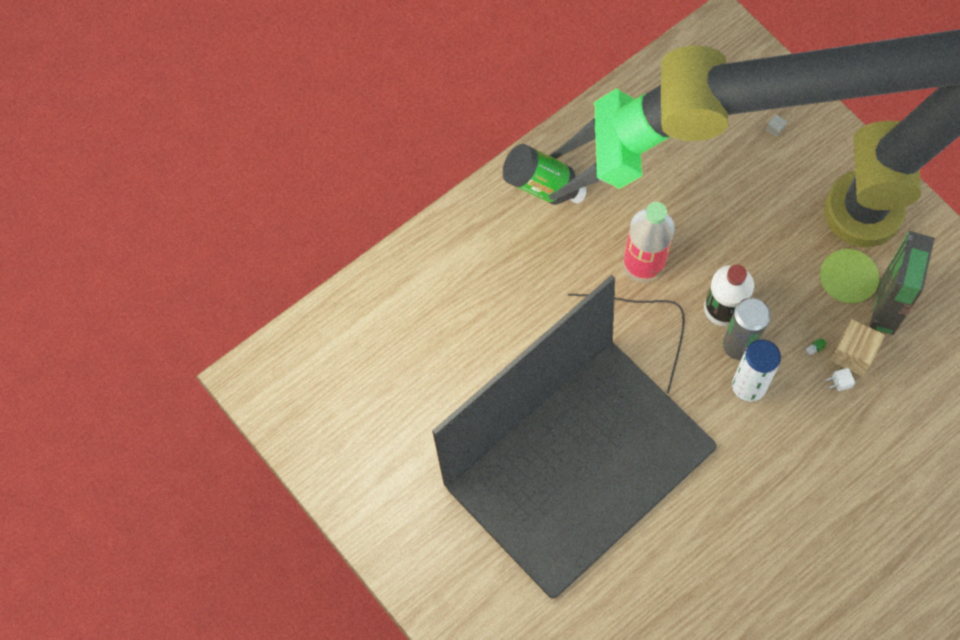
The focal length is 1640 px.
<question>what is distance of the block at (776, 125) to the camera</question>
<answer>2.68 m.</answer>
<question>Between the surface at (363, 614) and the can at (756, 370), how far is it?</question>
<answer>1.22 m.</answer>
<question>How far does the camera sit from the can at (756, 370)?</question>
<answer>2.40 m.</answer>
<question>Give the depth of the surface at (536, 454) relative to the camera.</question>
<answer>2.47 m.</answer>
